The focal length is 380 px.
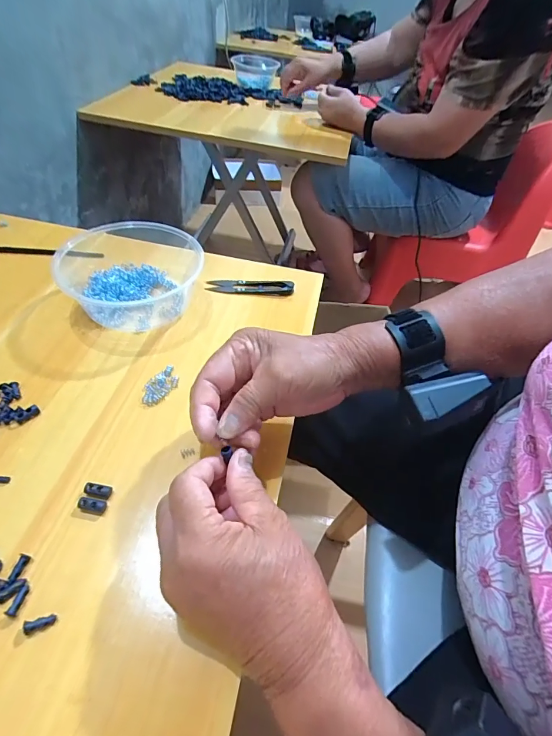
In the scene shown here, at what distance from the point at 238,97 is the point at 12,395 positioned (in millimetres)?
977

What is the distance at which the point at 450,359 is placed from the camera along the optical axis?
0.296 m

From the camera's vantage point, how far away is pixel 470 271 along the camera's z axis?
1021mm

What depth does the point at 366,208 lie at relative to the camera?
0.930 m

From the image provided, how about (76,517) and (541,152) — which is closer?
(76,517)

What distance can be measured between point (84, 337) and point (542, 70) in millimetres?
916

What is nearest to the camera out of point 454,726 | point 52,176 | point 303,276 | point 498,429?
point 454,726

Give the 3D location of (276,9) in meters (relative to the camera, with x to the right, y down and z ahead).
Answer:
(0.002, -1.959, 2.100)

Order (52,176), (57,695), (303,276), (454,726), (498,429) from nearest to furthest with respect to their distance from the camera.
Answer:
(454,726), (57,695), (498,429), (303,276), (52,176)

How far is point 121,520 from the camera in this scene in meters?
0.275

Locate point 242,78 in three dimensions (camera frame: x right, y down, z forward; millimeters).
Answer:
(-92, -798, 1057)

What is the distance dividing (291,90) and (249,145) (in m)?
0.314

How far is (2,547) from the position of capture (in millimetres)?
253

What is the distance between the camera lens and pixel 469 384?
0.282m

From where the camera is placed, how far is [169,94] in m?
0.951

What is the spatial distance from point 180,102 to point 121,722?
1117mm

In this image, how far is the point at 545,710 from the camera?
204mm

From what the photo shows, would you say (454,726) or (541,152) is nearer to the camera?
(454,726)

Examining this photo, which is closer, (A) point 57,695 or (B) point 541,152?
(A) point 57,695

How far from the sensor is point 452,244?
99.6 cm

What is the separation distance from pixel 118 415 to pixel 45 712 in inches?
7.57

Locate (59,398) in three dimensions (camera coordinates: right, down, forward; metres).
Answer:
(-0.190, 0.027, 0.338)

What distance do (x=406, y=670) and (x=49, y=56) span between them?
1068mm
